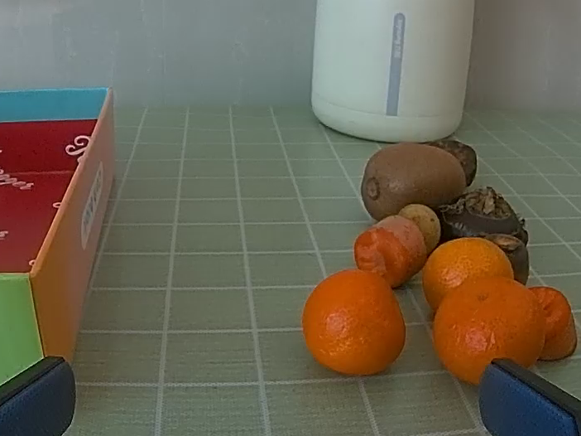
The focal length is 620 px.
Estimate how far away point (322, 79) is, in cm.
48.9
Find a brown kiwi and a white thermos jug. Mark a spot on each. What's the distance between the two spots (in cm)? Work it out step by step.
Brown kiwi: at (401, 174), depth: about 32.1 cm
White thermos jug: at (392, 46), depth: about 44.1 cm
Difference in the image plane: about 10.5 cm
Depth difference = 44.1 - 32.1 = 12.0 cm
Distance = sqrt(difference in the image plane^2 + depth difference^2) = sqrt(10.5^2 + 12.0^2) = 15.9 cm
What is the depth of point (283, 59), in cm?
56.7
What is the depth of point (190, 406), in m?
0.210
